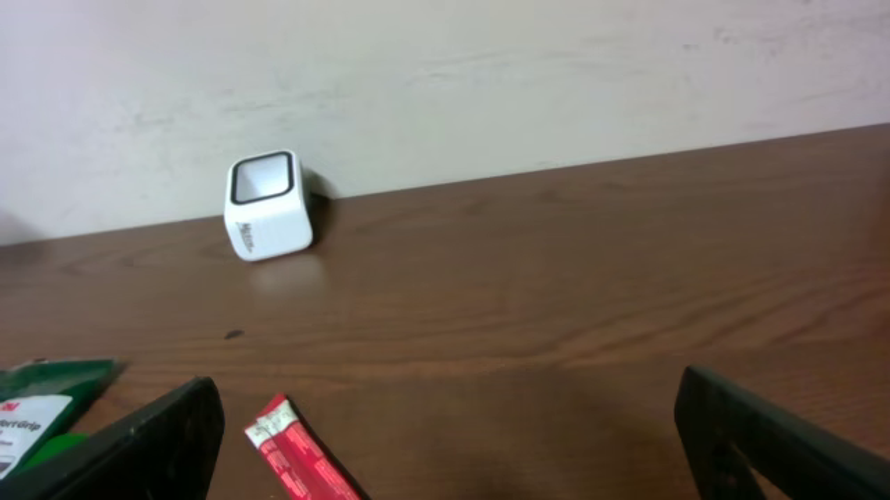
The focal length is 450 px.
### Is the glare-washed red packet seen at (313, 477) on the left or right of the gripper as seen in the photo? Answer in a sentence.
With respect to the fingers, the glare-washed red packet seen at (313, 477) is located on the left.

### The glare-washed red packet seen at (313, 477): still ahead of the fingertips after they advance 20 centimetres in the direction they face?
Nope

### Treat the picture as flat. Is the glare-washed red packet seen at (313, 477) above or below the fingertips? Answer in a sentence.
The glare-washed red packet seen at (313, 477) appears below the fingertips in the picture.

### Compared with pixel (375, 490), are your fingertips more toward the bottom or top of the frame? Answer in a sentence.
The fingertips are nearer the top of the frame than pixel (375, 490).

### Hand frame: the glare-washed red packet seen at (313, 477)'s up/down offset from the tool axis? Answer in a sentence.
In the gripper's frame, the glare-washed red packet seen at (313, 477)'s up/down displacement from the approach line is 15 centimetres down.

